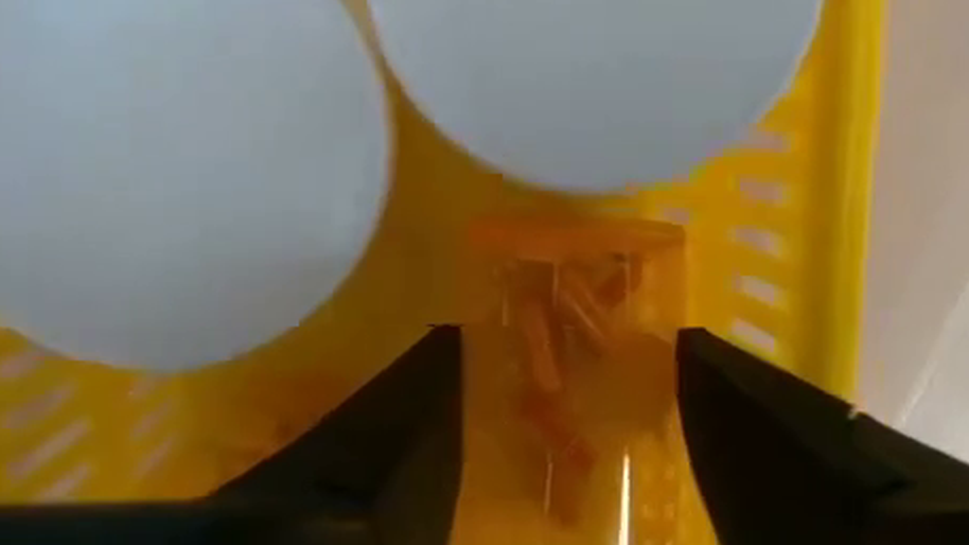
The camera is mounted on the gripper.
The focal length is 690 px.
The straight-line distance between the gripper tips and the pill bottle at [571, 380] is 1.4 cm.
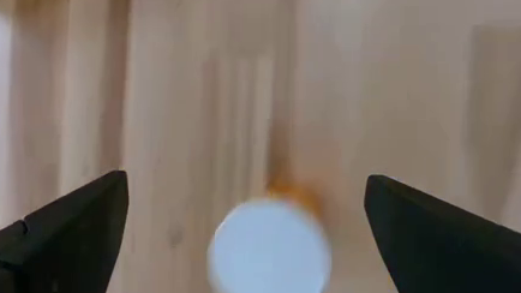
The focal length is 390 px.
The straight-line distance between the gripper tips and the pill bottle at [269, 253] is 4.7 cm.
